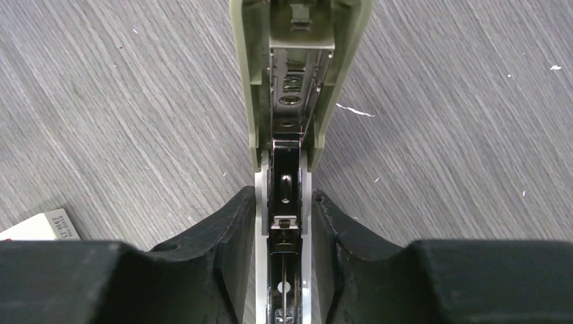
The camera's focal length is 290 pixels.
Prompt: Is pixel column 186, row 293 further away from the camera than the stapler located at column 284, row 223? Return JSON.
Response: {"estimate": false}

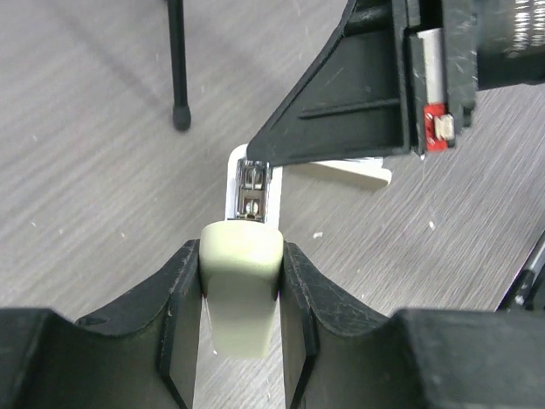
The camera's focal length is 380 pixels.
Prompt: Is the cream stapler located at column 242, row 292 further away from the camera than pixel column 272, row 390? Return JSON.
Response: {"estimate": false}

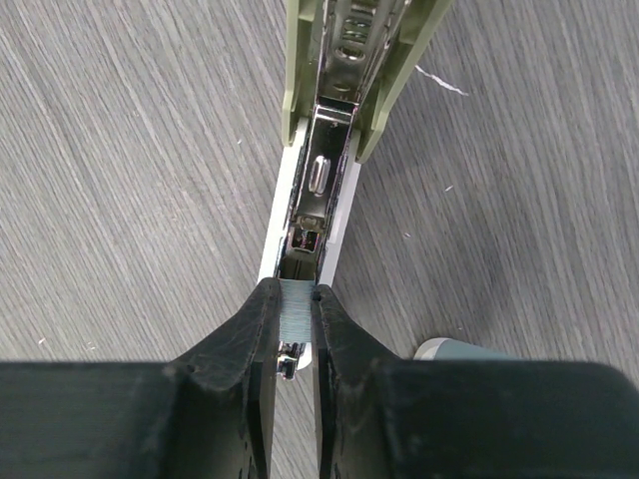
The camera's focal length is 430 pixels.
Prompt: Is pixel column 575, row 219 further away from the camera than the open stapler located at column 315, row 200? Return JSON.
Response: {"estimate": true}

